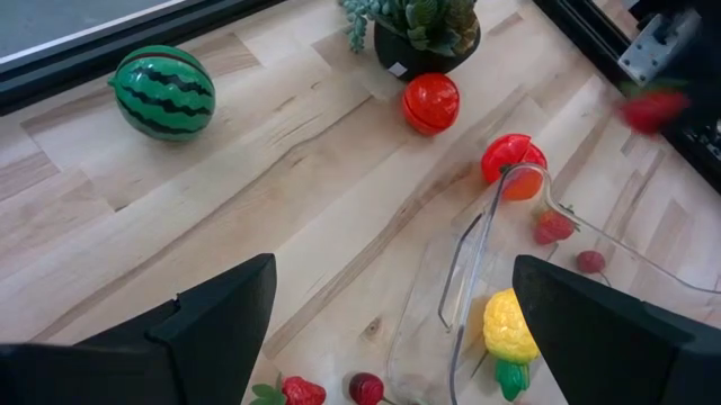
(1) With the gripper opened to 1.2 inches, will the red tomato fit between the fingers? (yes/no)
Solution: No.
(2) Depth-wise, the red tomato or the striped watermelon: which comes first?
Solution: striped watermelon
